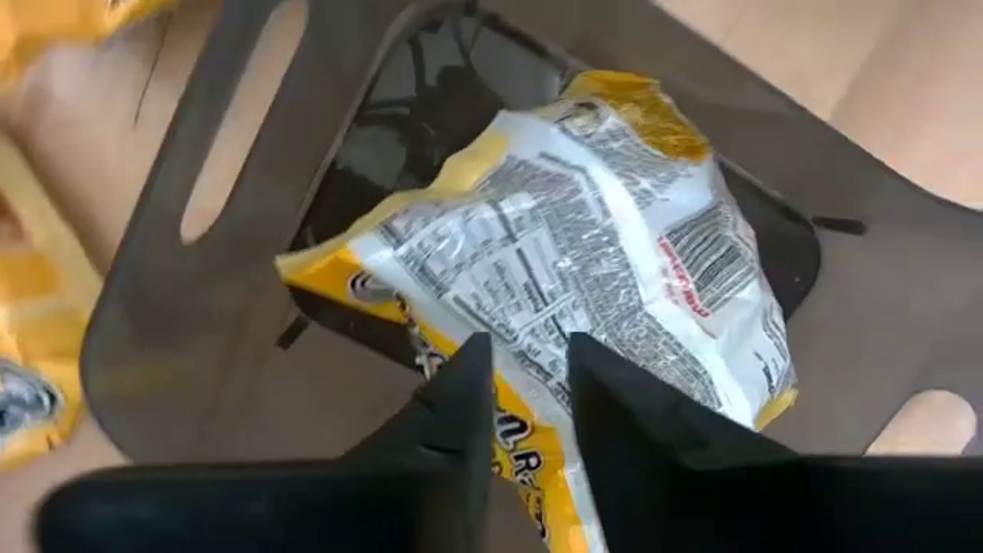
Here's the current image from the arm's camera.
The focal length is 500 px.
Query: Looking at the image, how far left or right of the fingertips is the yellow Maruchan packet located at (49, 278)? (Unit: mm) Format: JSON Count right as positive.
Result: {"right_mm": -139}
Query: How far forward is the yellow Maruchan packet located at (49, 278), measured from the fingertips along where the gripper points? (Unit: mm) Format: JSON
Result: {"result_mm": 39}
